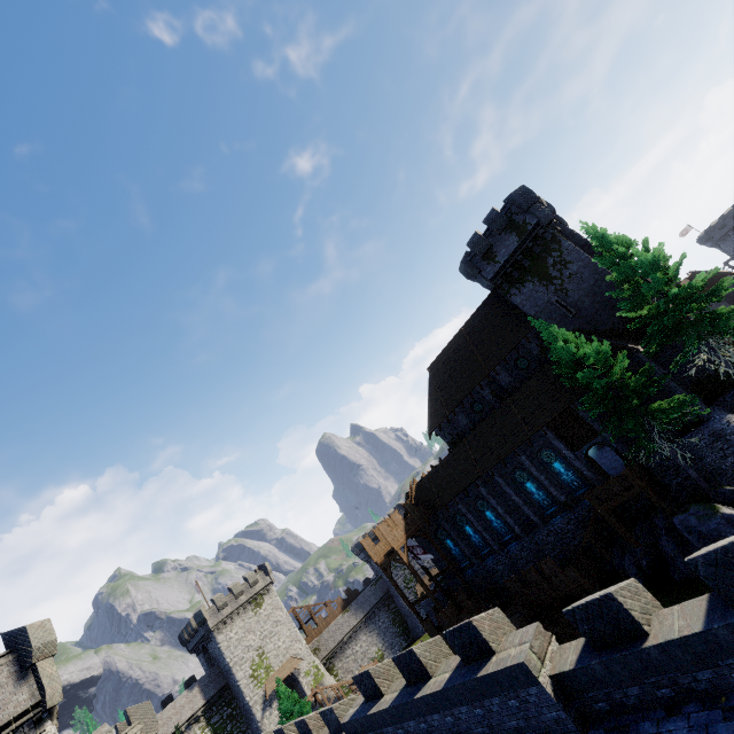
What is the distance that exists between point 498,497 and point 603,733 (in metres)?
25.1

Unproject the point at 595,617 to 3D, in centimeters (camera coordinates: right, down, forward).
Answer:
(505, 553, 809)

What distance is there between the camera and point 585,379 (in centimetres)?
2216

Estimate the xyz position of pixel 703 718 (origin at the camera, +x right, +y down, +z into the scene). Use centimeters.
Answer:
(604, 631, 659)

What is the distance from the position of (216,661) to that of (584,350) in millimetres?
58585

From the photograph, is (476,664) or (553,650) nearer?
(553,650)

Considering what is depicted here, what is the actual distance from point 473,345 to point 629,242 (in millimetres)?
15701

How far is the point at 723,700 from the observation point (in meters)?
6.54

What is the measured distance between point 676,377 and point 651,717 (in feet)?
80.6

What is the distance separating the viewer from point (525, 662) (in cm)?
873

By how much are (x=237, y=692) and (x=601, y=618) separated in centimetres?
5632

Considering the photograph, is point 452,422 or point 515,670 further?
point 452,422

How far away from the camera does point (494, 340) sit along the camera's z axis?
33156mm

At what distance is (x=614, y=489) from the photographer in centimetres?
2338

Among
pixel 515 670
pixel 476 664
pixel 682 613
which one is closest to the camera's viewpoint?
pixel 682 613

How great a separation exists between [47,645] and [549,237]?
39.9 meters

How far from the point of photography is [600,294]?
1067 inches

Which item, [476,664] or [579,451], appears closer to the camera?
[476,664]

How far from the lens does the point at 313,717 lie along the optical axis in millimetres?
17359

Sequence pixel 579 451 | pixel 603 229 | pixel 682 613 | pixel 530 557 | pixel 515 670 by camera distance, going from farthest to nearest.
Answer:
pixel 530 557 → pixel 579 451 → pixel 603 229 → pixel 515 670 → pixel 682 613

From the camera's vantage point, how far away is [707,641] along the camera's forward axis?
6680mm

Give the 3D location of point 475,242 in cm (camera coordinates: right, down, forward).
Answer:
(914, -1050, 3095)

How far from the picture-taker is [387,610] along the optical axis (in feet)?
200
